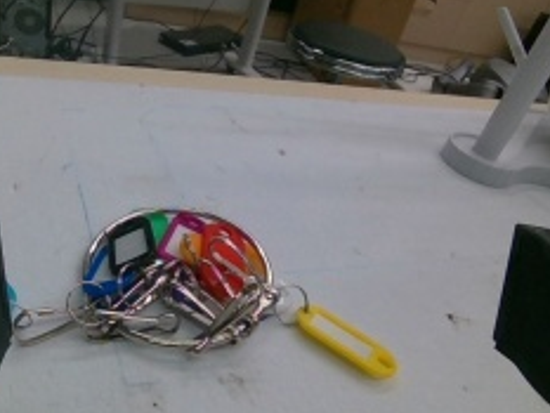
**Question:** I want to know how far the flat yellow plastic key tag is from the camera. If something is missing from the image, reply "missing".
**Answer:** Around 23.2 cm.

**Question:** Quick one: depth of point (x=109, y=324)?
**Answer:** I'd say 19.3 cm.

